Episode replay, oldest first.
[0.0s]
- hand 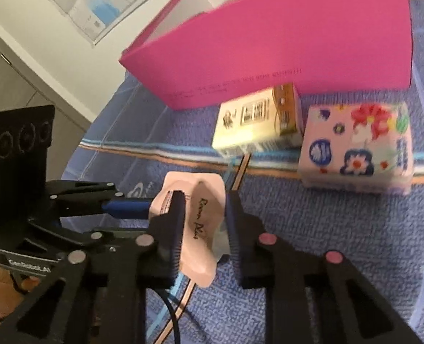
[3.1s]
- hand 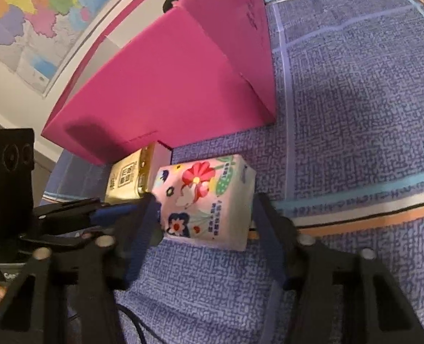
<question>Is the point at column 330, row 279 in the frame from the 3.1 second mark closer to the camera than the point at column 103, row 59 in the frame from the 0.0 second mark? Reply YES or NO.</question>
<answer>YES</answer>
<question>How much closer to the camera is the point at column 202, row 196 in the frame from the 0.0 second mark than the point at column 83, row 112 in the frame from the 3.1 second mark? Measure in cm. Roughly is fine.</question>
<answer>4</answer>
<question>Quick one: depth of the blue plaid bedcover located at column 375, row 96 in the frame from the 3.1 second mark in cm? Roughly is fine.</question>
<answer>11</answer>
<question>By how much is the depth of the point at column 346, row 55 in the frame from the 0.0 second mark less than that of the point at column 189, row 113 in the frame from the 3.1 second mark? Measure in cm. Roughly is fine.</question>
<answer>4</answer>
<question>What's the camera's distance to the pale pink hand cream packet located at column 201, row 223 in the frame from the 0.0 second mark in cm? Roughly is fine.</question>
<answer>12</answer>
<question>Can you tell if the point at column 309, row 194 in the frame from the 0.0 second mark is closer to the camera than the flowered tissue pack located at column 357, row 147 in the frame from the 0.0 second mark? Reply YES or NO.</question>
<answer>NO</answer>
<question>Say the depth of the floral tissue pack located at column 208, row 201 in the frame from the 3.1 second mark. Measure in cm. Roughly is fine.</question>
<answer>12</answer>
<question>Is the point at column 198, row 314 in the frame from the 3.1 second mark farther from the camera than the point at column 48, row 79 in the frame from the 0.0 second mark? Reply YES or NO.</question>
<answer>NO</answer>
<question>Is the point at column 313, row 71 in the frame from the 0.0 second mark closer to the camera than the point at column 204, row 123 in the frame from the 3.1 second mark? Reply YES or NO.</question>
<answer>YES</answer>
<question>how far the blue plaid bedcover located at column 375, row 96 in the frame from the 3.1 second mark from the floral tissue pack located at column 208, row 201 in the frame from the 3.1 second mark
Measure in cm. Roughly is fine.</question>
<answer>12</answer>
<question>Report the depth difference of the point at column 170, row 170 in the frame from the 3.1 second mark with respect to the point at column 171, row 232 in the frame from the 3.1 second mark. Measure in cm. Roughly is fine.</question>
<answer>2</answer>
